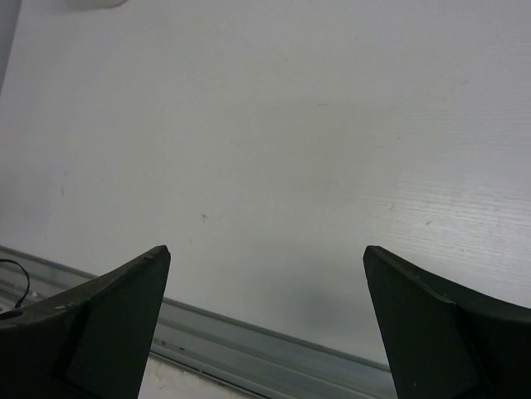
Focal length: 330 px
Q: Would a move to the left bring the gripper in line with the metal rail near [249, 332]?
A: yes
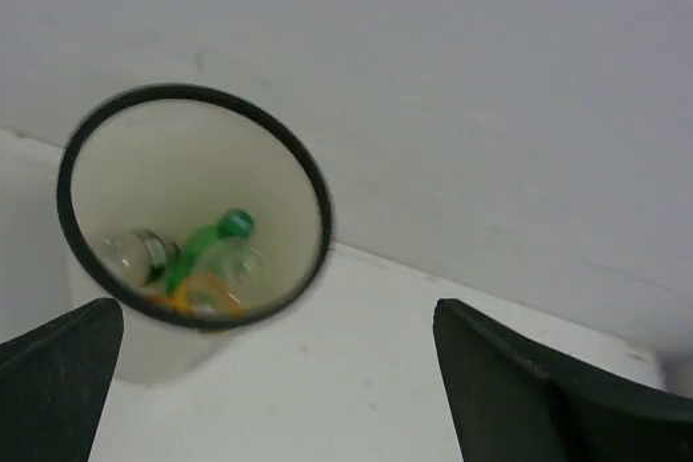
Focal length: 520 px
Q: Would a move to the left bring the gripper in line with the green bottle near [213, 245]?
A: yes
